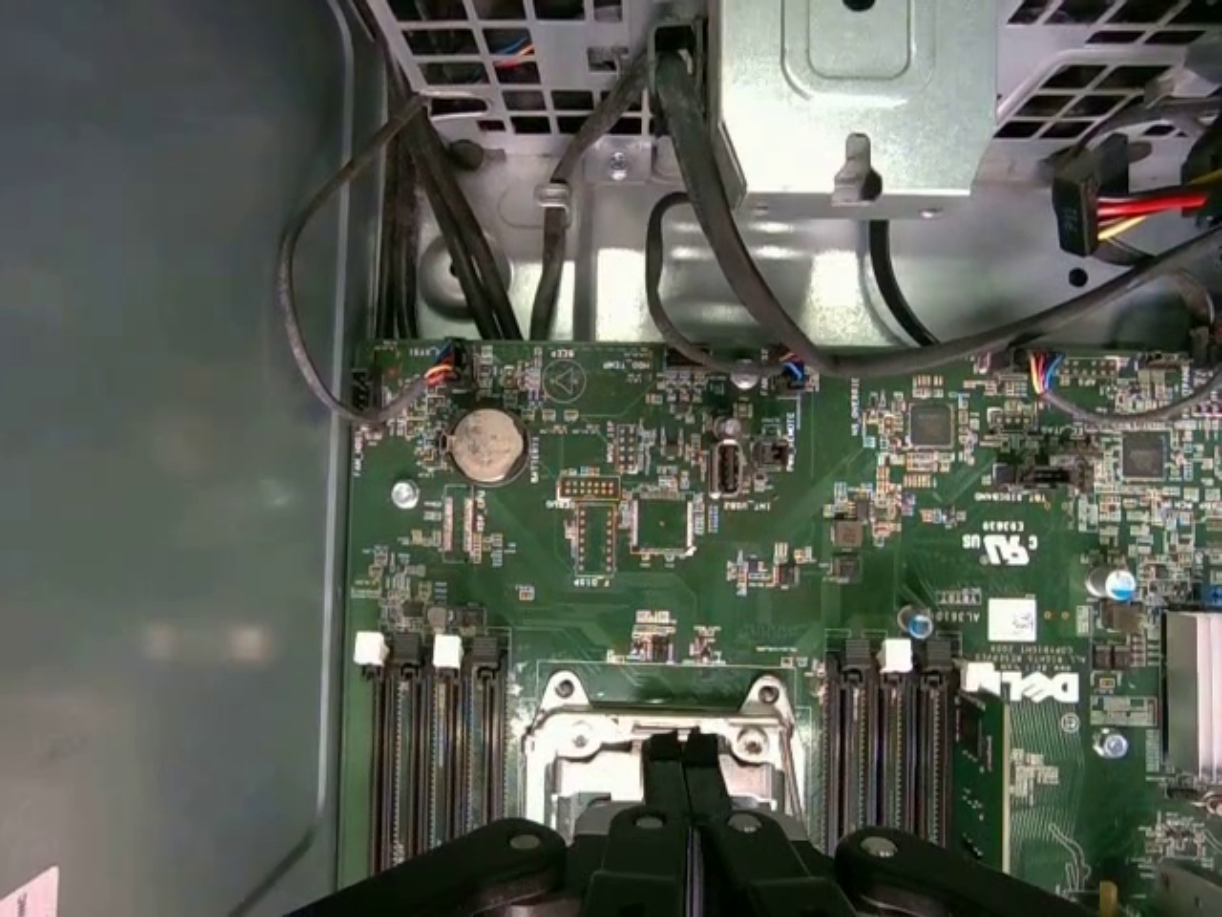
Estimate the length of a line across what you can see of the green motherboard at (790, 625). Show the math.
Real size ≈ 22.7 cm
Opposite edges: (348, 611), (1195, 638)
Size in pixels = √((1195 − 348)² + (638 − 611)²) = 847 px
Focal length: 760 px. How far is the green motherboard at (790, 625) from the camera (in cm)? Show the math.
Depth = focal length × real size / size in pixels = 760 × 22.7 / 847 = 20.4 cm
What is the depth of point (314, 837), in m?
0.20
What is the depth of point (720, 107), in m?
0.13
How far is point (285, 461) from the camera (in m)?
0.18
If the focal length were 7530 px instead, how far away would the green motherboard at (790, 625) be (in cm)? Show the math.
Depth = focal length × real size / size in pixels = 7530 × 22.7 / 847 = 201.8 cm
